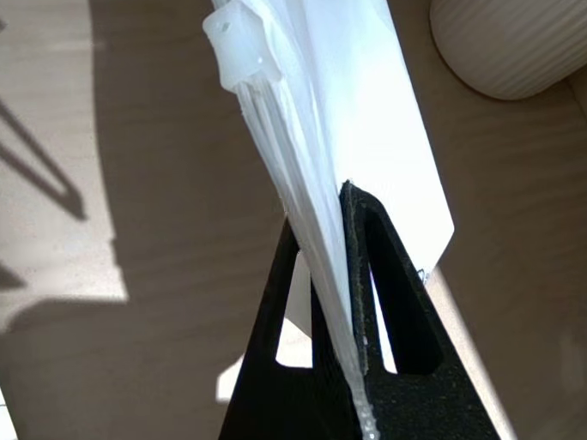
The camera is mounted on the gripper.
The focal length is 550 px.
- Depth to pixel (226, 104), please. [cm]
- 28.0 cm.
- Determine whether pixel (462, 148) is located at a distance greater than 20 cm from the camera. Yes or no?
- Yes
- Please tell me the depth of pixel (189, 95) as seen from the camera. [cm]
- It's about 27.6 cm away.
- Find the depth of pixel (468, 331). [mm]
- Estimated at 284 mm.
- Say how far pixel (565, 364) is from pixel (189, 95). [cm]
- I get 23.9 cm.
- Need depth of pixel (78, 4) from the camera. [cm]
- 27.4 cm, roughly.
